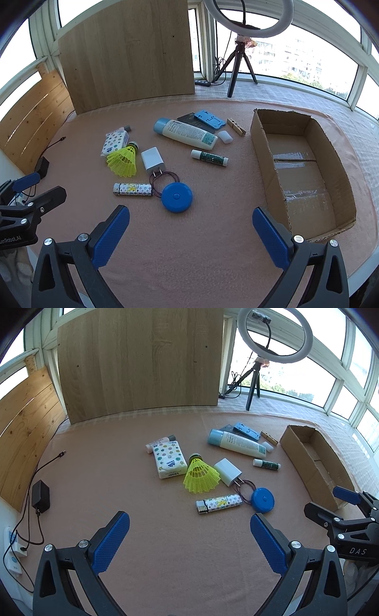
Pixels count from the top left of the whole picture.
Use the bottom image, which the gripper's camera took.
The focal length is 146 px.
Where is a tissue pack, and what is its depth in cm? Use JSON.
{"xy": [168, 459], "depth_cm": 27.0}
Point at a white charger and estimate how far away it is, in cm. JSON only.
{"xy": [227, 472], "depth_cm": 26.7}
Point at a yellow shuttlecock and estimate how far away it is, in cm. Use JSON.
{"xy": [201, 474], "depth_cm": 24.0}
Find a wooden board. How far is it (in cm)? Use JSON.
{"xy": [139, 360], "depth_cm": 32.1}
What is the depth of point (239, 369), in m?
0.456
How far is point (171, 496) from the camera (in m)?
0.256
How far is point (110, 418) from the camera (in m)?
0.404
